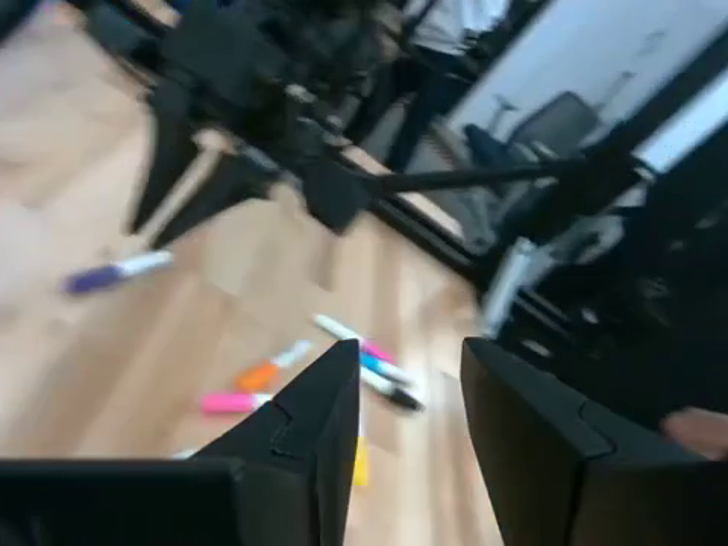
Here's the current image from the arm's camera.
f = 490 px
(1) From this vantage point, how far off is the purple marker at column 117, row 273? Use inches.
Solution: Estimated at 13.5 inches.
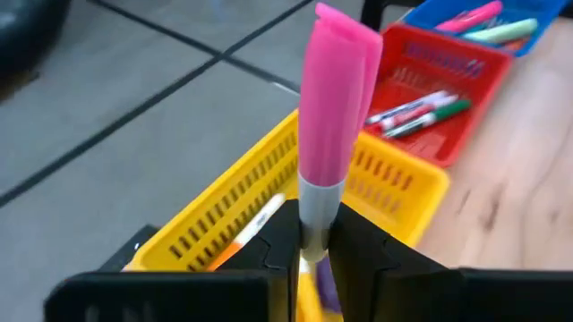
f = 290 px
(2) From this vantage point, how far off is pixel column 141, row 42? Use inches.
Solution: Estimated at 85.3 inches.
